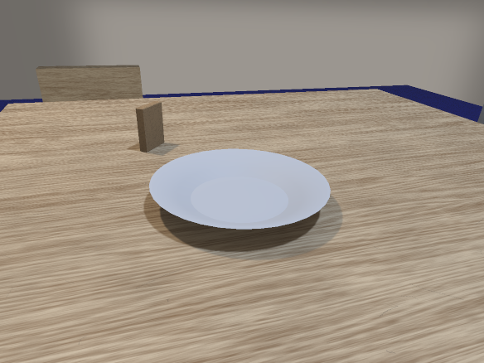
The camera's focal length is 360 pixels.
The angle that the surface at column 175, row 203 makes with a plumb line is 61 deg.
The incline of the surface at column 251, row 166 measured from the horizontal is 28 deg.
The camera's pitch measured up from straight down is 64 deg.
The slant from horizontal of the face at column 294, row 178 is 29 deg.
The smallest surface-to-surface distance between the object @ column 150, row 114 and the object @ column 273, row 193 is 81 millimetres.
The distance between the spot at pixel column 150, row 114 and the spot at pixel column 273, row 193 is 189 millimetres.
